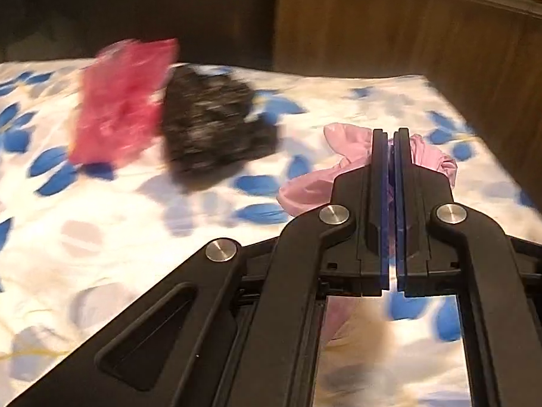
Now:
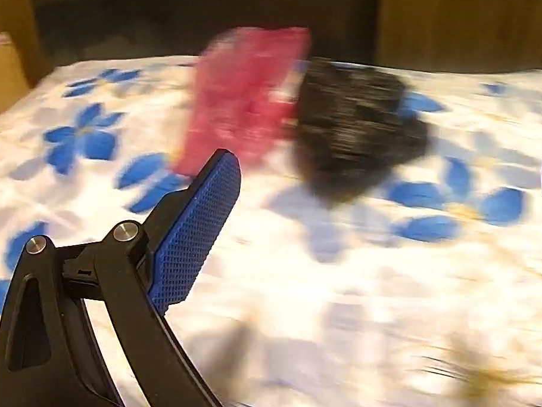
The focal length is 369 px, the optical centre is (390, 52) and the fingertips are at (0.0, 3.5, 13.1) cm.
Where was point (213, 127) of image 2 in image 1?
[98, 125]
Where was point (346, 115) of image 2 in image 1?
[198, 117]
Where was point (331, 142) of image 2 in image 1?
[185, 139]
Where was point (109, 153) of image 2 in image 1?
[24, 147]
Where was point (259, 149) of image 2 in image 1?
[134, 143]
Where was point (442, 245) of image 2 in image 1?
[272, 228]
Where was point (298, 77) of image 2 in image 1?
[166, 83]
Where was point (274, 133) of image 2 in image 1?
[148, 130]
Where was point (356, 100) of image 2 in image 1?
[207, 104]
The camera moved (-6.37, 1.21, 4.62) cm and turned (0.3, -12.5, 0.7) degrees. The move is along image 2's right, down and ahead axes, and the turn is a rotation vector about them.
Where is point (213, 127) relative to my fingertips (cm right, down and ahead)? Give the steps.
Same point in image 1: (98, 125)
Lens distortion: too large to triangulate
Depth by eye ≈ 22.3 cm
Right of the camera ≈ -11.9 cm
Down from the camera ≈ 5.0 cm
From the fingertips = (right, down, depth) - fingertips = (-11.9, 5.0, 22.3) - (0.0, 3.5, 13.1) = (-11.9, 1.5, 9.2) cm
If I closed now, would that point be between the fingertips? no
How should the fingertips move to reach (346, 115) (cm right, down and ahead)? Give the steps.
Same point in image 1: (198, 117)
Lens distortion: too large to triangulate
Depth by eye ≈ 24.4 cm
Right of the camera = (x - centre x) · depth / focal length = (346 - 390) · 24.4 / 369 = -2.9 cm
Down from the camera = (y - centre y) · depth / focal length = (115 - 52) · 24.4 / 369 = 4.2 cm
From the fingertips = (right, down, depth) - fingertips = (-2.9, 4.2, 24.4) - (0.0, 3.5, 13.1) = (-2.9, 0.7, 11.3) cm
If I closed now, would that point be between the fingertips? no
